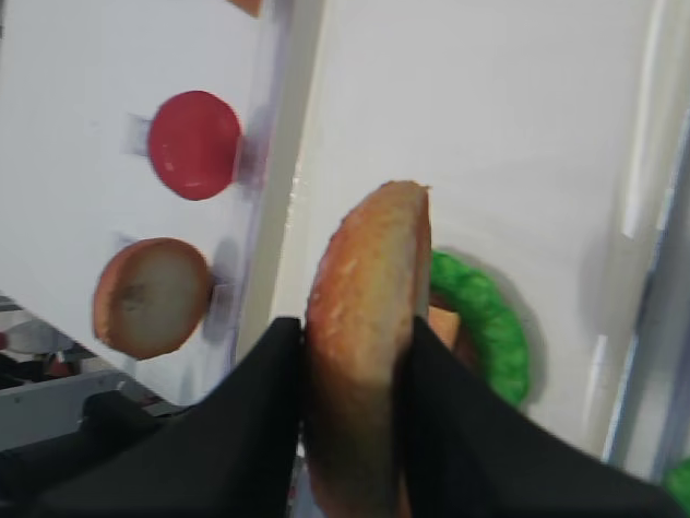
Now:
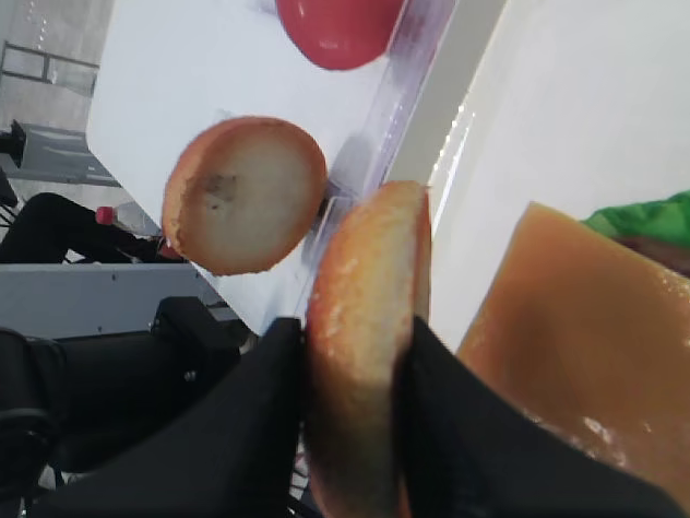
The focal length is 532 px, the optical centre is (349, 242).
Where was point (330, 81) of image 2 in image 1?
[197, 206]
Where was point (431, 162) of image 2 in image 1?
[279, 248]
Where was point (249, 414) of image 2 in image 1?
on the gripper
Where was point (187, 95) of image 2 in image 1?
[80, 225]
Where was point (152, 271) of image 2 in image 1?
[52, 387]
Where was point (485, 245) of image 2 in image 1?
hidden
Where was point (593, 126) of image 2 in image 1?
hidden
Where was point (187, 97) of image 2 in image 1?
[81, 227]
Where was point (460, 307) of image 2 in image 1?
hidden
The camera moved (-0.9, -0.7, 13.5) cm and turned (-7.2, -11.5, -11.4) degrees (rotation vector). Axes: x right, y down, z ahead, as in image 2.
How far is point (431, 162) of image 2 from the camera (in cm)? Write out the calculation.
In image 1: (279, 248)
Lens distortion: small
With the camera's turn undone = (279, 248) rotated by (7.2, 11.5, 11.4) degrees = (392, 178)
Parallax in x = 392 - 431 = -39 px
Pixels from centre = 392 - 349 = 43 px
Depth = (focal length * move right - pixels from centre * move ahead) / parallax = (532 * (-0.9) - 43 * 13.5) / (-39) = (-478.8 - 580.5) / (-39) = -1059.3 / (-39) = 27.2 cm
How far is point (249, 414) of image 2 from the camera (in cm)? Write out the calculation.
In image 1: it moves with the camera, so can't triangulate
Estimated depth ≈ 7.8 cm
